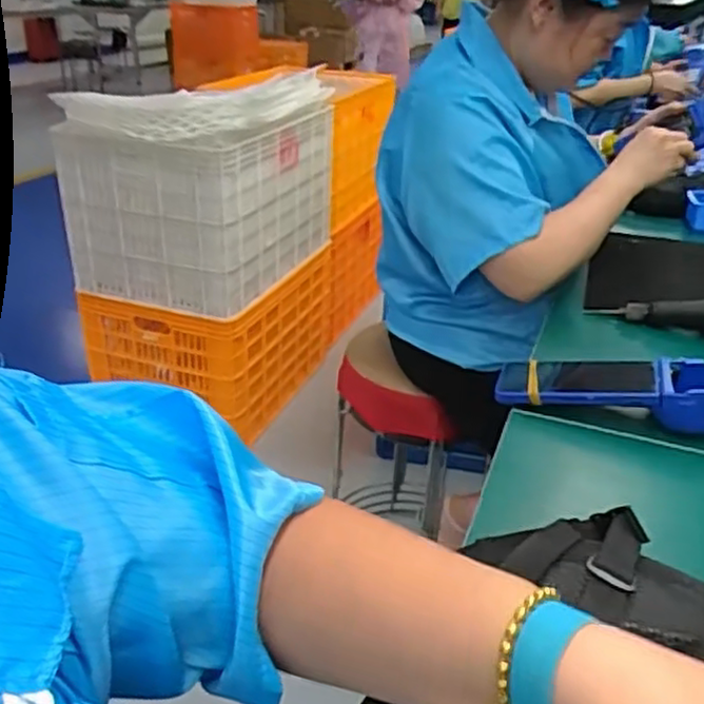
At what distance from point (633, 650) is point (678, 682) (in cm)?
1.9

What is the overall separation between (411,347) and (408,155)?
0.31m

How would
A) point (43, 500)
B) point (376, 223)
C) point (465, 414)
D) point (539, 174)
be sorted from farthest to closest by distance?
point (376, 223) → point (465, 414) → point (539, 174) → point (43, 500)

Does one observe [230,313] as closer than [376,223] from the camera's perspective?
Yes

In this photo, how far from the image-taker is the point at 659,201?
55.02 inches

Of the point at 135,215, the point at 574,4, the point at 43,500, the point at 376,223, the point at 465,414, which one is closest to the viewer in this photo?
the point at 43,500

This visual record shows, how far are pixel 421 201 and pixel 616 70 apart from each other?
117.6 centimetres

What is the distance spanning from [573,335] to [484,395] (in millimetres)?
201

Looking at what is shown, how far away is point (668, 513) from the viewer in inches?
27.48

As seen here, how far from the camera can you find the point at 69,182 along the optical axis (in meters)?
1.65

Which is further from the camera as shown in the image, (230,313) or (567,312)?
(230,313)

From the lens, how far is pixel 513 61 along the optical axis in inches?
40.48

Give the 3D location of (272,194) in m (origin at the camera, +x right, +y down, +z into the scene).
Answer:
(-0.190, -0.375, 1.761)

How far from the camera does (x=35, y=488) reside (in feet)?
0.97

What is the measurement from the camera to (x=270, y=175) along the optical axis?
1714mm

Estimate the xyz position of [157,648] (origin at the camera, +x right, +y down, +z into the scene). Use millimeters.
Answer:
(-91, 139, 346)

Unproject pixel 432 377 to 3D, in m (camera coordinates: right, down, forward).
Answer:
(0.133, 0.042, 1.216)

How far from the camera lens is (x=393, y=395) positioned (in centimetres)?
127.5

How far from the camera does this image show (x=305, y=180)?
1.88m

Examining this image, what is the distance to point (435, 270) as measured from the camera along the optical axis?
107.5 centimetres

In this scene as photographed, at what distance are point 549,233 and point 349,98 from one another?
55.78 inches

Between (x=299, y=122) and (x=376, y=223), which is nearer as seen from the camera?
(x=299, y=122)

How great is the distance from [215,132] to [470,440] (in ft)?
2.60
